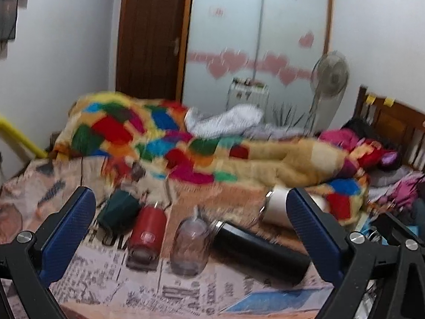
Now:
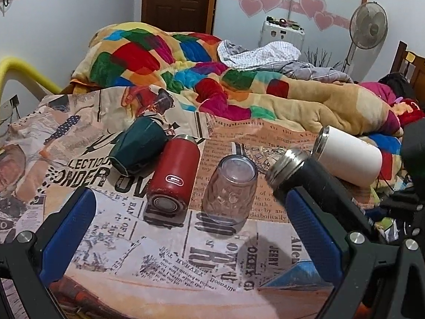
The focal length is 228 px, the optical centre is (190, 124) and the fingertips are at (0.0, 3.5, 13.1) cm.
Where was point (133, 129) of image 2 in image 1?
[114, 198]
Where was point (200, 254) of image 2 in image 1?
[170, 290]
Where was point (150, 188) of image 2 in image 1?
[130, 243]
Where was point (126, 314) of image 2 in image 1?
out of view
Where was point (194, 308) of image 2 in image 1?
out of view
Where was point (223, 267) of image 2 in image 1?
[189, 299]
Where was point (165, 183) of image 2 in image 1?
[141, 239]
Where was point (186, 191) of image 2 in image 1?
[157, 245]
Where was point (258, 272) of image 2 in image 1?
[217, 301]
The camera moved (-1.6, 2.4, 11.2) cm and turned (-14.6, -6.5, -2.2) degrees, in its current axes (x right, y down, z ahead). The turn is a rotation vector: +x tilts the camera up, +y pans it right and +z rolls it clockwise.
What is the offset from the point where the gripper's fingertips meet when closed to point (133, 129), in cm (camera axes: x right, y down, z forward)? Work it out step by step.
Same point in image 1: (114, 198)
Lens distortion: too large to triangulate
Depth by eye ≈ 35.7 cm
Right of the camera = (x - centre x) · depth / focal length = (133 - 190) · 35.7 / 228 = -8.9 cm
Down from the camera = (y - centre y) · depth / focal length = (129 - 124) · 35.7 / 228 = 0.8 cm
From the fingertips = (right, down, depth) - fingertips = (-8.9, 0.8, 35.7) - (0.0, 3.5, 13.1) = (-8.9, -2.7, 22.6) cm
Between the fingers? no
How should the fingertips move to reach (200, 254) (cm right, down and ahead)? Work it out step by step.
Same point in image 1: (170, 290)
Lens distortion: too large to triangulate
Depth by eye ≈ 25.9 cm
Right of the camera ≈ 1.3 cm
Down from the camera ≈ 16.8 cm
From the fingertips = (right, down, depth) - fingertips = (1.3, 16.8, 25.9) - (0.0, 3.5, 13.1) = (1.3, 13.3, 12.8) cm
Between the fingers? no
